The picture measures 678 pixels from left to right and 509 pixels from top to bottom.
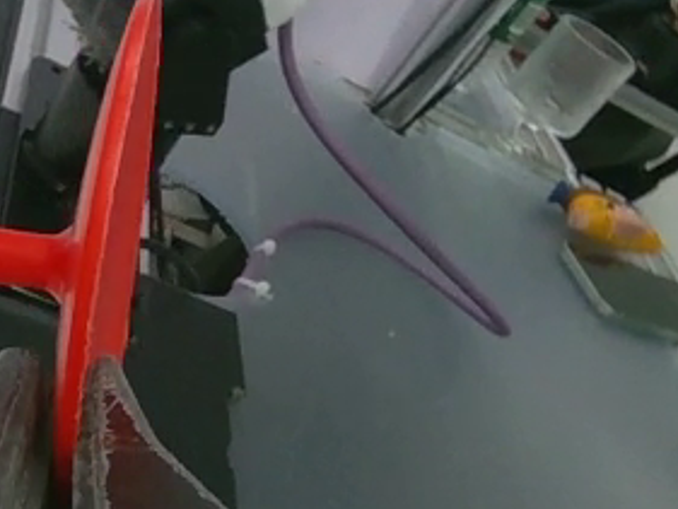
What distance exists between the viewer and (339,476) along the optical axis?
0.474m

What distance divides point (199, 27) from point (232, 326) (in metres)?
0.154

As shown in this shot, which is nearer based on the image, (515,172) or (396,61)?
(396,61)

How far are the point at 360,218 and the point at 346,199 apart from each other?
1.7cm

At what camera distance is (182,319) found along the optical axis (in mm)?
481

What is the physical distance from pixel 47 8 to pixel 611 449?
422 millimetres

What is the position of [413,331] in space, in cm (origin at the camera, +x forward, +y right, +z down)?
(61.0, 3.8, 4.3)

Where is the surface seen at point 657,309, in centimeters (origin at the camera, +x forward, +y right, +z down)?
(83.3, 22.4, 4.1)

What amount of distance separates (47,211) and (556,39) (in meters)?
0.522

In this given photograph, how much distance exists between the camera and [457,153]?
2.807 ft

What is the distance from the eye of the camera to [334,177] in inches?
27.31

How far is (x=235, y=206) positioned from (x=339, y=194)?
0.356 feet

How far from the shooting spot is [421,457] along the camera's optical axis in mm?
524

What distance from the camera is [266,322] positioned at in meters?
0.529

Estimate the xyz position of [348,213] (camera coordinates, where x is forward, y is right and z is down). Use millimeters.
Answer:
(671, 3, -26)

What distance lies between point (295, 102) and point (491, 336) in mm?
211

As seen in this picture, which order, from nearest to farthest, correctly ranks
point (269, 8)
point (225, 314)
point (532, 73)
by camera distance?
point (269, 8), point (225, 314), point (532, 73)

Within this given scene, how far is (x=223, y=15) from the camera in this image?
1.388 ft

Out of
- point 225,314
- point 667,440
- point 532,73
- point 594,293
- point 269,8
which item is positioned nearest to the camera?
point 269,8

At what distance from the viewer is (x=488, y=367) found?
630mm

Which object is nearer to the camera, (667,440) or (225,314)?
(225,314)

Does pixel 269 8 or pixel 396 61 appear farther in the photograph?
pixel 396 61

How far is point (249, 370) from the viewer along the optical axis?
49.0 cm
